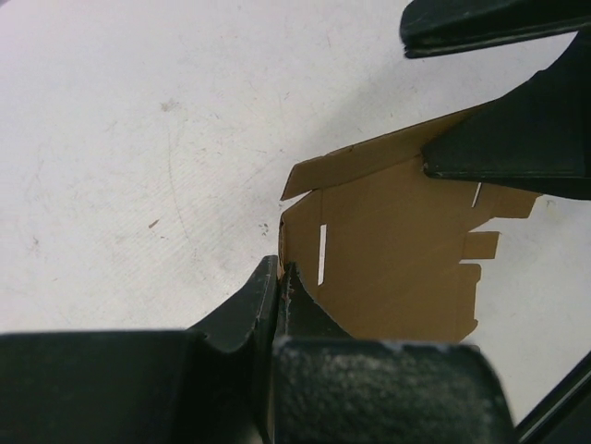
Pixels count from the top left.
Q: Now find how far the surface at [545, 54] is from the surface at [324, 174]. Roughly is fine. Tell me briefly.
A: About 35 centimeters.
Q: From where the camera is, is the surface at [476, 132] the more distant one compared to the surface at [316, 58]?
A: No.
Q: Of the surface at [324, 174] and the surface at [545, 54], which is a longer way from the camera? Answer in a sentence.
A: The surface at [545, 54] is farther.
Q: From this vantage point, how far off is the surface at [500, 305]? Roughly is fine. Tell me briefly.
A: Approximately 31 centimeters.
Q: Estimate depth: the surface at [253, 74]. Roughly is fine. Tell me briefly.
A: 39 centimeters or so.
